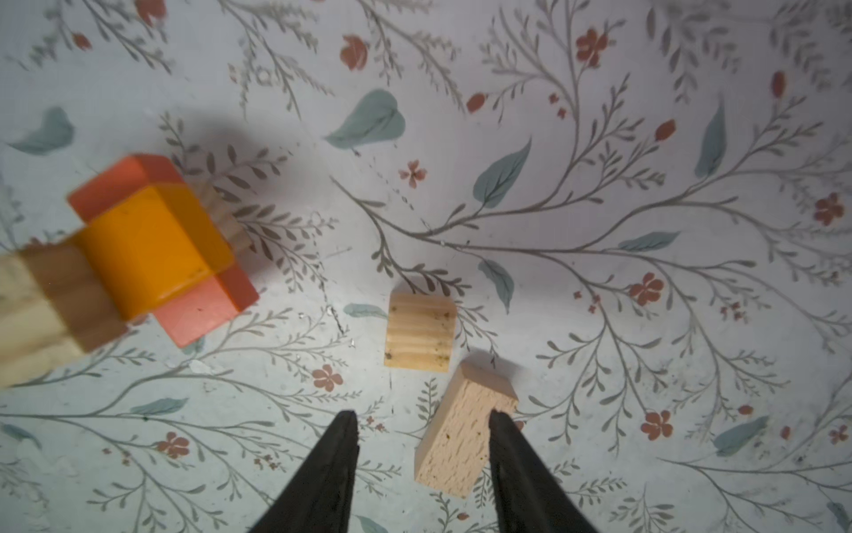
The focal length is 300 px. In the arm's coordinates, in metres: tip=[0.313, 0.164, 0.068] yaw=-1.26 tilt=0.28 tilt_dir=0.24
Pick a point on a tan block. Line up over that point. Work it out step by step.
Tan block: at (460, 439)
Where the gripper would land: (418, 363)
Error right in the image ≈ 0.020 m
Error up in the image ≈ -0.039 m
Image right, in the arm's axes = (cos(yaw), sin(yaw)) = (cos(-1.26), sin(-1.26)) = (0.306, -0.952)
Image up, in the arm's axes = (-sin(yaw), cos(yaw)) = (0.952, 0.306)
Move = error right × image right + error up × image up = 0.020 × (0.306, -0.952) + (-0.039) × (0.952, 0.306) = (-0.031, -0.031) m
Goal = tip + move = (0.313, 0.164) + (-0.031, -0.031) = (0.282, 0.133) m
Distance to move = √((-0.031)² + (-0.031)²) = 0.044 m
Lined up to begin with (within 0.02 m)? 0.044 ≥ 0.02, so no
